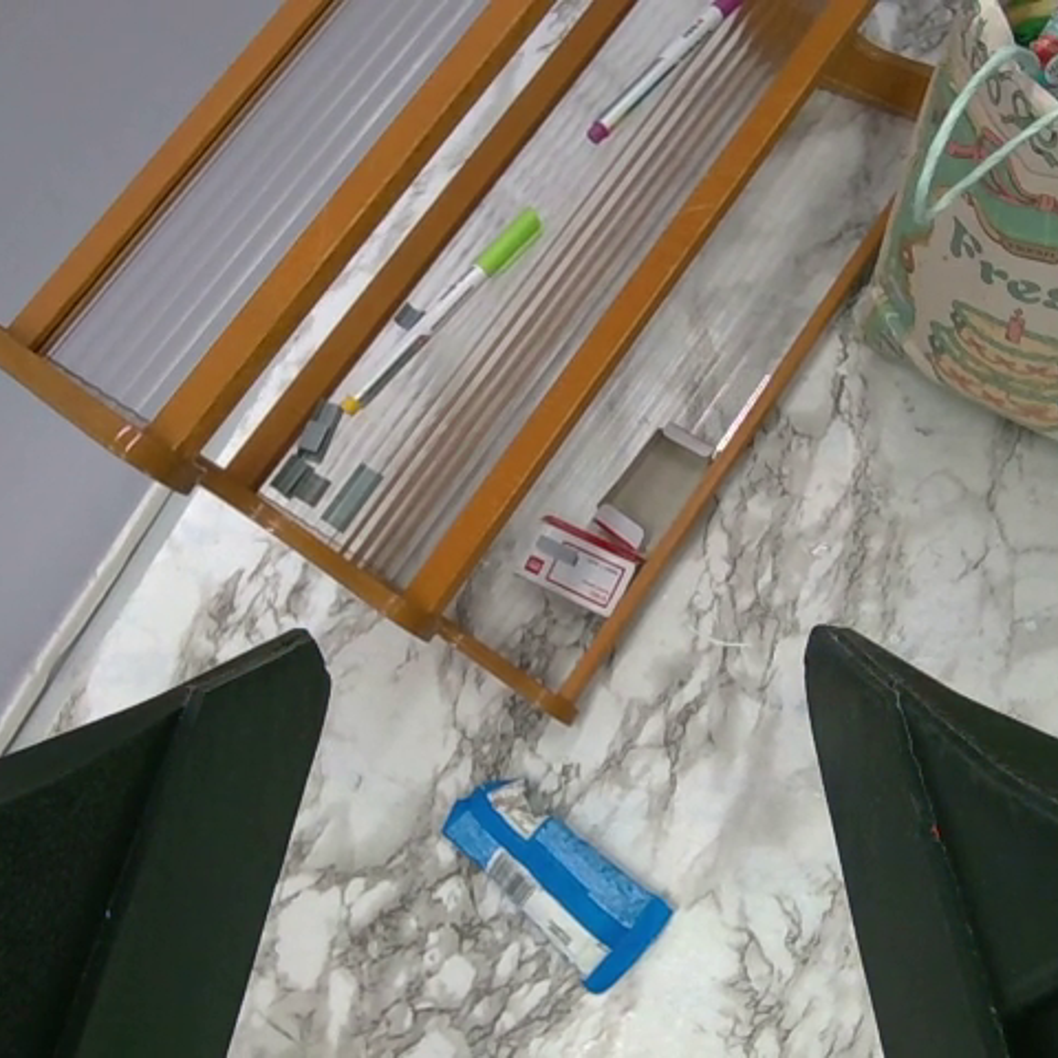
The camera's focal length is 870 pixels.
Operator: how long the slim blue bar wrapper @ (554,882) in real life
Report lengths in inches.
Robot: 5.1 in
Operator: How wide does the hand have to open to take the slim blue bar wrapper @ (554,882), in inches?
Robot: 2.2 in
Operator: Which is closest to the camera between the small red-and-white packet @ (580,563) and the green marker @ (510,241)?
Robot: The green marker
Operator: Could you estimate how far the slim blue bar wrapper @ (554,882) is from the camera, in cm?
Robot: 47.3 cm
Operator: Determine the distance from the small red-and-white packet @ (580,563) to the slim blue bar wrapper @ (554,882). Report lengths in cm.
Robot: 18.3 cm
